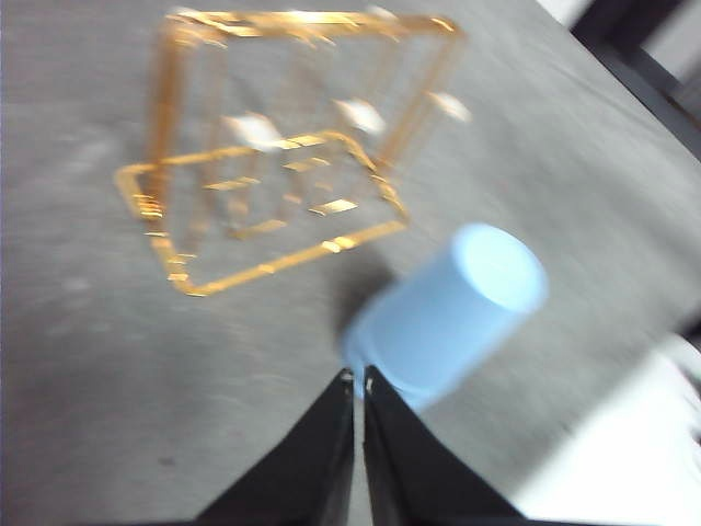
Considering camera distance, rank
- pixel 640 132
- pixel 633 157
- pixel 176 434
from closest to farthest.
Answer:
1. pixel 176 434
2. pixel 633 157
3. pixel 640 132

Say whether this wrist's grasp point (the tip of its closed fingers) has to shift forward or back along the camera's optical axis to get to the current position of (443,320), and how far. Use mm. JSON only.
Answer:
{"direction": "forward", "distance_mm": 170}

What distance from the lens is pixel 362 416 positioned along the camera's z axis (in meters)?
0.36

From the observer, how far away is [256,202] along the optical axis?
0.44 m

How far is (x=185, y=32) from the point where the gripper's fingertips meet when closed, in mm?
227

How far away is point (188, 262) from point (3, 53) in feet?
0.84

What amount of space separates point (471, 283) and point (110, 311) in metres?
0.24

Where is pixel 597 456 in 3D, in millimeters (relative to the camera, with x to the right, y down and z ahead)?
(202, 164, 424)

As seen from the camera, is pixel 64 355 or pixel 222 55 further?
pixel 222 55

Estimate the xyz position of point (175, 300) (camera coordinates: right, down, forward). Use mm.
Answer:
(-132, 27, 361)

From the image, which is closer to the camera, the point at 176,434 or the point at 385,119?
the point at 176,434

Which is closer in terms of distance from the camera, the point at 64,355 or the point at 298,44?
the point at 64,355

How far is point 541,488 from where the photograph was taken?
0.39 meters

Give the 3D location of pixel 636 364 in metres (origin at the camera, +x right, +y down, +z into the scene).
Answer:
(0.281, 0.102, 0.506)

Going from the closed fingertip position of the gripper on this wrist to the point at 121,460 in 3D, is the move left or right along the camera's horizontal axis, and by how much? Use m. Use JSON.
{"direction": "left", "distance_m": 0.141}

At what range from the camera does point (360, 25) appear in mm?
326

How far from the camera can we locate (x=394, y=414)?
9.6 centimetres

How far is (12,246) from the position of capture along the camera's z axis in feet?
1.11

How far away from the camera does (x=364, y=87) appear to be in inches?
23.54

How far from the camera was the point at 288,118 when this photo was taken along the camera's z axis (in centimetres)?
51.5

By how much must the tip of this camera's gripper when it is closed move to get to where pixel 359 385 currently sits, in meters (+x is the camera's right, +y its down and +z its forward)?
(0.000, 0.060, 0.241)

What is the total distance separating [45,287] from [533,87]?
0.70 meters

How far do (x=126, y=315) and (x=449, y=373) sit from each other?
22.1 centimetres

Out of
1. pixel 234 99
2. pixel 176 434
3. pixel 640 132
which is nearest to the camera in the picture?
pixel 176 434

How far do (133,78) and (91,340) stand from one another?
0.870 ft

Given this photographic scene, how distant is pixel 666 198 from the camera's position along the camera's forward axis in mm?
721

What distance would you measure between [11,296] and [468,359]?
29.5 centimetres
